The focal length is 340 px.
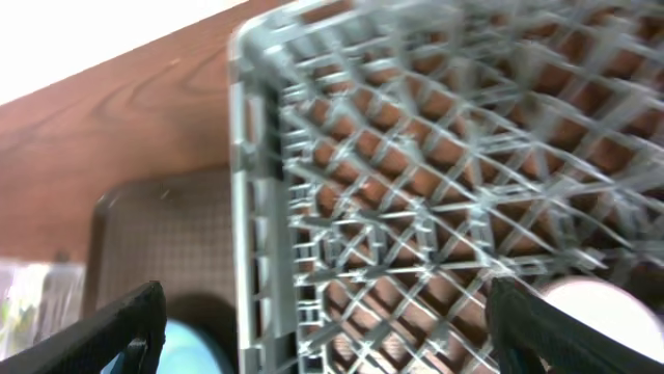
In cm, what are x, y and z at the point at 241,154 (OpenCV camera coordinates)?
(-8.6, -3.1, 33.2)

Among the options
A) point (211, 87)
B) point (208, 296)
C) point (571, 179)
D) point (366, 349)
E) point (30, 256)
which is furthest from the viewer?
point (30, 256)

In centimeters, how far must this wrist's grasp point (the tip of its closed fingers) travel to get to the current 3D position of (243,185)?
24.4

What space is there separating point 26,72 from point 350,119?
2.101 feet

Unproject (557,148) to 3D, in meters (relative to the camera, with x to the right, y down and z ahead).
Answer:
(0.209, -0.034, 0.305)

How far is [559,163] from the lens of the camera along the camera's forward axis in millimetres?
301

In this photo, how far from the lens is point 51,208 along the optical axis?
58.4 centimetres

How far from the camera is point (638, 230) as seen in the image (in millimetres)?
267

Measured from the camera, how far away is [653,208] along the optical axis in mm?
267

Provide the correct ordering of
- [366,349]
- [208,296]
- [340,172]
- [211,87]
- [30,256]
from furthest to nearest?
[30,256] > [211,87] > [208,296] > [340,172] > [366,349]

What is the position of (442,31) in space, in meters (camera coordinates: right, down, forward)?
(0.123, -0.166, 0.361)

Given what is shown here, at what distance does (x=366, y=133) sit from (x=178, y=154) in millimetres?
285

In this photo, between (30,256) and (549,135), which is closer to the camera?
(549,135)

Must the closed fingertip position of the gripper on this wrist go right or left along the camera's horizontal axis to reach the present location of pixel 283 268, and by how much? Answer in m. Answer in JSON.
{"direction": "left", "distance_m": 0.047}

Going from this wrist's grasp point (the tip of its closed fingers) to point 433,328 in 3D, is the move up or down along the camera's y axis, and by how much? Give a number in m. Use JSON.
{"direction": "down", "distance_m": 0.101}

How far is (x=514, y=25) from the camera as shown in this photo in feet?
1.034

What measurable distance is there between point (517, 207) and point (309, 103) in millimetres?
250

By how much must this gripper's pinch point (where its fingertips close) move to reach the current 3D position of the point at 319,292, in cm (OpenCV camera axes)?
(-1.0, 8.0, 26.7)

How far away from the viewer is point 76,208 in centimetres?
55.9

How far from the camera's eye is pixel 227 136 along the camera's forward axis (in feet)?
1.516

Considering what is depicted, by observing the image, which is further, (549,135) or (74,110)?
(74,110)

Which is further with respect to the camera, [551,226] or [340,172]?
[340,172]

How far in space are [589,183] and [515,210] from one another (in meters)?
0.063

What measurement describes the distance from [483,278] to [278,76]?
0.319 meters

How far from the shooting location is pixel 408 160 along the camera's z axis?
0.357 metres

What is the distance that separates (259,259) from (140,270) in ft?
0.834

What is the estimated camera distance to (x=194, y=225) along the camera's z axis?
0.454 meters
